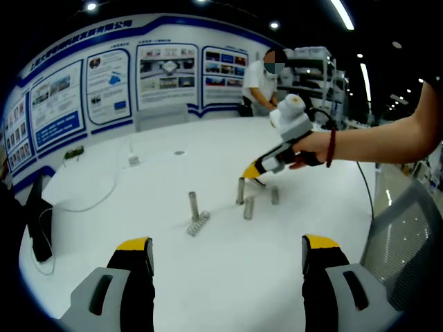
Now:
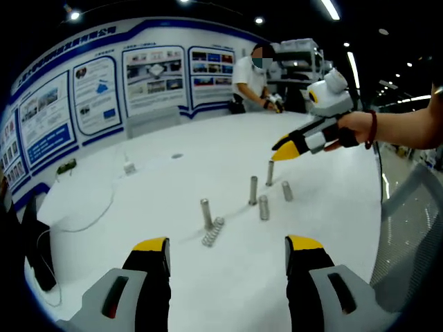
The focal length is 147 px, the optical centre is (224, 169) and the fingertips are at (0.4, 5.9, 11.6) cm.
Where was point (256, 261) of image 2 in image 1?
[233, 254]
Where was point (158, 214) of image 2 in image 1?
[153, 204]
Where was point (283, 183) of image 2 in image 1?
[272, 187]
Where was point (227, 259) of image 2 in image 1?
[206, 249]
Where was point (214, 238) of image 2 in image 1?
[198, 229]
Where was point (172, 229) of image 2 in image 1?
[163, 218]
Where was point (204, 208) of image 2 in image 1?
[192, 200]
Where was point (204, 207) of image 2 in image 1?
[192, 200]
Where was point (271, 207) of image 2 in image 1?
[256, 208]
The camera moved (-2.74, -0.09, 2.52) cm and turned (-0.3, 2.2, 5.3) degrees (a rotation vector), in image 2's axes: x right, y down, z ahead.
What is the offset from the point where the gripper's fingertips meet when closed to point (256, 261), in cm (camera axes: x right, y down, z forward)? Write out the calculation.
Match in image 1: (233, 254)
Lens distortion: too large to triangulate
Depth by eye: about 16.6 cm
Right of the camera: about 4.2 cm
Down from the camera: about 12.2 cm
Offset = (right, down, depth) - fingertips = (4.2, 12.2, 16.6) - (0.4, 5.9, 11.6) = (3.8, 6.3, 5.0) cm
Between the fingers? no
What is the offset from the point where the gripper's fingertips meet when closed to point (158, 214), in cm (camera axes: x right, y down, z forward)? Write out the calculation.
Match in image 1: (153, 204)
Lens distortion: too large to triangulate
Depth by eye: about 25.2 cm
Right of the camera: about -12.8 cm
Down from the camera: about 8.6 cm
Offset = (right, down, depth) - fingertips = (-12.8, 8.6, 25.2) - (0.4, 5.9, 11.6) = (-13.2, 2.7, 13.6) cm
Between the fingers? no
